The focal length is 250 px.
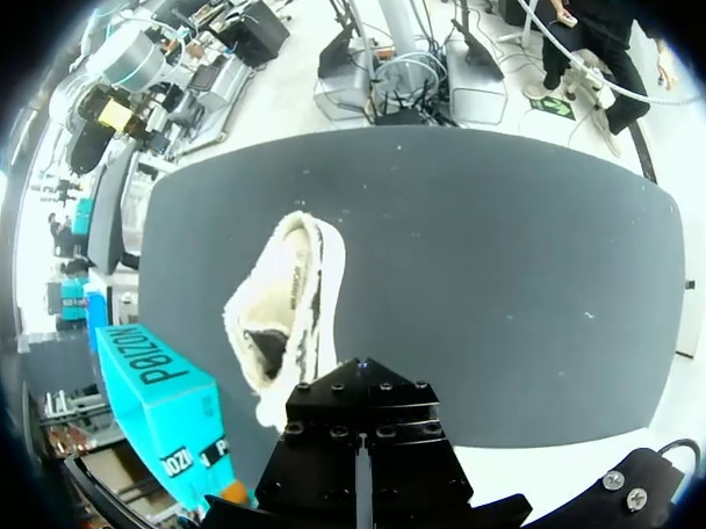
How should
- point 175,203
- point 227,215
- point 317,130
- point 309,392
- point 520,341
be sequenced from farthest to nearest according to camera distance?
point 317,130
point 175,203
point 227,215
point 520,341
point 309,392

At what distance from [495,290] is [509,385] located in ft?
0.360

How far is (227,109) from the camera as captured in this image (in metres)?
1.438

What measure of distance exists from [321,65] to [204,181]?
2.508 feet

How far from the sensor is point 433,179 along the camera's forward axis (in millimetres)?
253

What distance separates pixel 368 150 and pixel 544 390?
0.358 metres

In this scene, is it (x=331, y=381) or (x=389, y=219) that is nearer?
(x=331, y=381)

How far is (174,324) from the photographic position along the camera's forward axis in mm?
405

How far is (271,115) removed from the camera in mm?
1347

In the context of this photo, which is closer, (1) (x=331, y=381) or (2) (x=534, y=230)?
(1) (x=331, y=381)

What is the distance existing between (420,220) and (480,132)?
5.49 inches

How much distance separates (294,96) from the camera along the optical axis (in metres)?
1.300

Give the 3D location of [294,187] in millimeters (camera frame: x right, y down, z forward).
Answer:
(-79, -104, 314)

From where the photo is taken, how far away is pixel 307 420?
0.233 ft

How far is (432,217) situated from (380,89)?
0.872m

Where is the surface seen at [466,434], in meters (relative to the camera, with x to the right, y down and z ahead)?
(0.132, 0.198, 0.214)

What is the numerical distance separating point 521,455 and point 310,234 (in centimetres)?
35.8

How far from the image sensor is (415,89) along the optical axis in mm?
858

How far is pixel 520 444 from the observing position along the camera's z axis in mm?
185

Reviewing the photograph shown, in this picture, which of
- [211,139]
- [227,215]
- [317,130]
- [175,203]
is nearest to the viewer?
[227,215]

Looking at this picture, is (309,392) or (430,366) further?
(430,366)

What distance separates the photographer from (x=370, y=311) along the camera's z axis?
0.266 m

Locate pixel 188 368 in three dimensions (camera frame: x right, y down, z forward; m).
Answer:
(-0.312, 0.191, 0.356)
